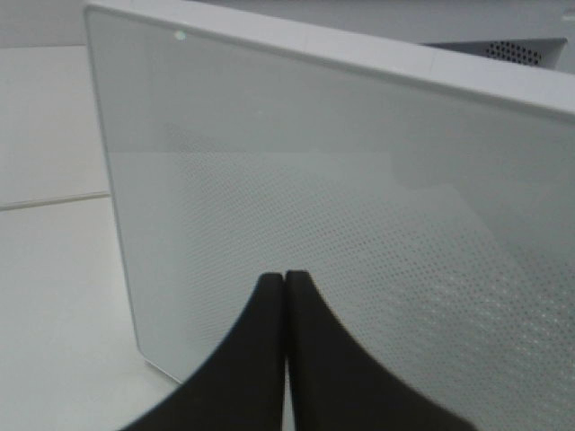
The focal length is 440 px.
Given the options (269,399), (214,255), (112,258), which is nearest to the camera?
(269,399)

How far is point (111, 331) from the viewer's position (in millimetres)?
380

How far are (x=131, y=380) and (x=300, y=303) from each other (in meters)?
0.292

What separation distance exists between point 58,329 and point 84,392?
0.250 ft

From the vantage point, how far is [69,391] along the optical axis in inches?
12.98

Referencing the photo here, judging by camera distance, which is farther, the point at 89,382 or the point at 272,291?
the point at 89,382

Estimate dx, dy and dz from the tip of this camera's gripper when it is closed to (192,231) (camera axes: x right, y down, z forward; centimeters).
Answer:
(-4.9, -1.3, 11.2)

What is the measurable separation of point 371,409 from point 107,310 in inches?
15.29

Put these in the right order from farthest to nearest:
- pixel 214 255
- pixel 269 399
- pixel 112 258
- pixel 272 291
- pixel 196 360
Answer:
pixel 112 258 → pixel 196 360 → pixel 214 255 → pixel 272 291 → pixel 269 399

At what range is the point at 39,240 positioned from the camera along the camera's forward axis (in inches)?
19.47

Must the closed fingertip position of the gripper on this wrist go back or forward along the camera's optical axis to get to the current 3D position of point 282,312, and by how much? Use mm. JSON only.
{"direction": "back", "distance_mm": 24}

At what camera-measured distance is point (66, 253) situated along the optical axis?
47.3 cm

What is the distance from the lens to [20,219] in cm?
53.1

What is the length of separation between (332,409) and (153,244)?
211mm

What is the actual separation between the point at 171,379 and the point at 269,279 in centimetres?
27.3

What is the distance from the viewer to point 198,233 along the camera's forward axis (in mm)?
232

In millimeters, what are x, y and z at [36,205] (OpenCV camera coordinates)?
(-313, 12, 561)

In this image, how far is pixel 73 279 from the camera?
43.7 centimetres

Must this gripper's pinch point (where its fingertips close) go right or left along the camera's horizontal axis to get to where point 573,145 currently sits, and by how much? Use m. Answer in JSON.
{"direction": "right", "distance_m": 0.078}

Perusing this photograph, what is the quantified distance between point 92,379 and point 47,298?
0.376 feet

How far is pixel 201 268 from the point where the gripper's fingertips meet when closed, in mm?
132

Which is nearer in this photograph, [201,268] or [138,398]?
[201,268]

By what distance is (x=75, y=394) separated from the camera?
1.077ft

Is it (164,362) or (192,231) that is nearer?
(192,231)

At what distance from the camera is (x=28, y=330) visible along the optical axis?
379 mm

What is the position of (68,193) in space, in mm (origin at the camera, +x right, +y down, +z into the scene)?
(-280, -3, 577)

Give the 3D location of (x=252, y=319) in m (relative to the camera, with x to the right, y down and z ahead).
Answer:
(-0.007, 0.026, 0.093)
